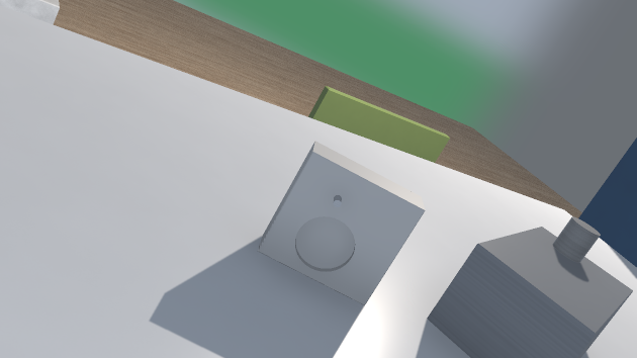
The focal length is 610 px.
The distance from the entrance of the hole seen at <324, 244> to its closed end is 4 mm.
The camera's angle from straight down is 71°.
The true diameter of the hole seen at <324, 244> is 34 mm.
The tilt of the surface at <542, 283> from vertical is 90°.
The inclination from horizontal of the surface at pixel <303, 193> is 90°.
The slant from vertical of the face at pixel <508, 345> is 0°.
